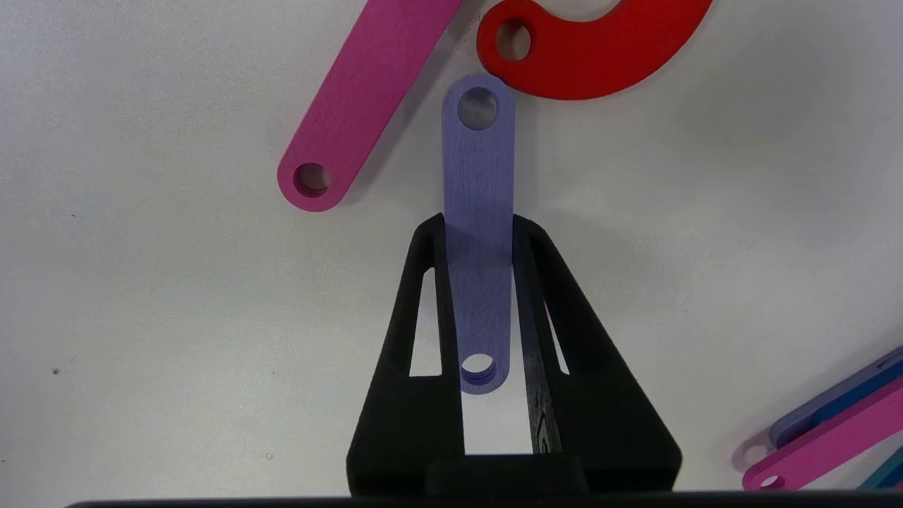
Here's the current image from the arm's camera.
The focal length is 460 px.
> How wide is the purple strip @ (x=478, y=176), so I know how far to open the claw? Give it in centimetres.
1.7
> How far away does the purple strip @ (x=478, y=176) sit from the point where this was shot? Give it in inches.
4.3
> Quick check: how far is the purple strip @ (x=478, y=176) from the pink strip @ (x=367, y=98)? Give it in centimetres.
3.4
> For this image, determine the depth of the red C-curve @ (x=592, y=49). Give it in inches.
4.5
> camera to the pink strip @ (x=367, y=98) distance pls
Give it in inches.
4.4
